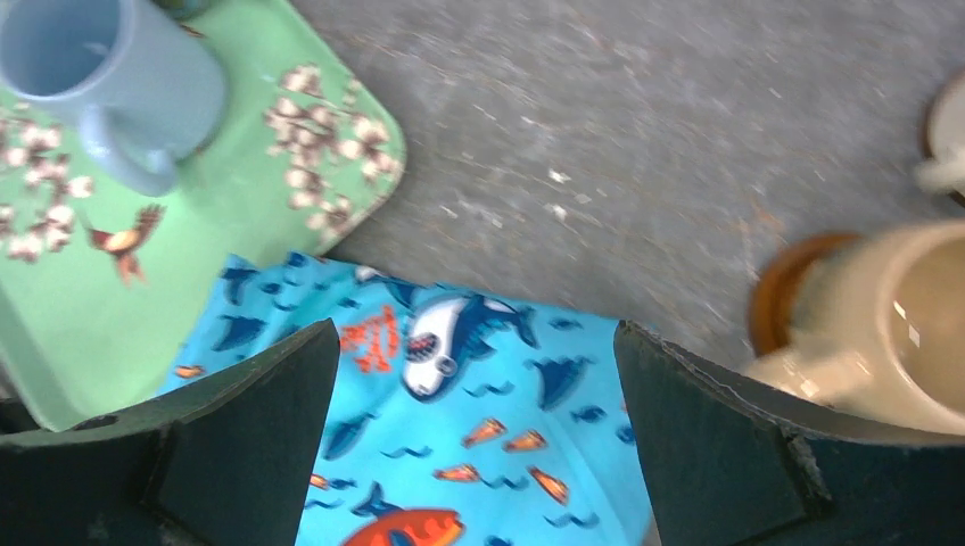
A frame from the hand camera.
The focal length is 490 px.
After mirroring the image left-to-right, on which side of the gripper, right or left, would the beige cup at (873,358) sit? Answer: Left.
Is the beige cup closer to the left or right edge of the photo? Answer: Right.
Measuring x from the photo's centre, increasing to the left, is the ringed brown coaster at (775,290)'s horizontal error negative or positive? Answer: Negative.
